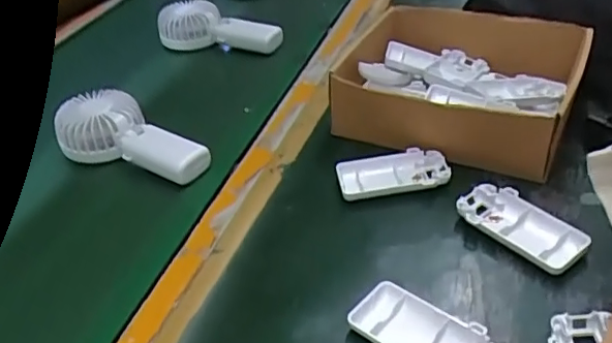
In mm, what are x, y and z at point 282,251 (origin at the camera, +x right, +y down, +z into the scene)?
(-18, 62, 446)

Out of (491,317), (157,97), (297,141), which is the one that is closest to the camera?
(491,317)

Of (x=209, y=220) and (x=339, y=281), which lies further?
(x=209, y=220)

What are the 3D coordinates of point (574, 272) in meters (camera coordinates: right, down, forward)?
(0.194, 0.073, 0.417)

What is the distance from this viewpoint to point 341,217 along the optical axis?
480 mm

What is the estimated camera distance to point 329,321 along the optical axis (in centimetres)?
39.6

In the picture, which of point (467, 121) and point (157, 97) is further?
point (157, 97)

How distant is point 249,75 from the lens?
0.843 meters

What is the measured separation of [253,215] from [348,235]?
3.26 inches

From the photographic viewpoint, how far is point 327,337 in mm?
387

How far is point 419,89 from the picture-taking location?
1.936 ft

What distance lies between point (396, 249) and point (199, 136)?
0.636 m

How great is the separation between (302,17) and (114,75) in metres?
0.377

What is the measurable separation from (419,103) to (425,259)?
13.9 centimetres

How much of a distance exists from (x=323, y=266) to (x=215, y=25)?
48.8 centimetres

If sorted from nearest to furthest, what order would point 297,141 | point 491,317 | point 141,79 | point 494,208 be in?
point 491,317 → point 494,208 → point 297,141 → point 141,79

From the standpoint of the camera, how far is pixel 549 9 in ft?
2.408

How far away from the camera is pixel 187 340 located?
38.4cm

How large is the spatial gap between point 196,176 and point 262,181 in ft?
0.224

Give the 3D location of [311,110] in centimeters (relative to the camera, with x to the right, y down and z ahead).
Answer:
(0.6, -6.6, 61.5)

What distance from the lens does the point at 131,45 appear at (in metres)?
1.042

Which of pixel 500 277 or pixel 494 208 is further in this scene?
pixel 494 208

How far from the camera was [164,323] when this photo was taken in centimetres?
40.3
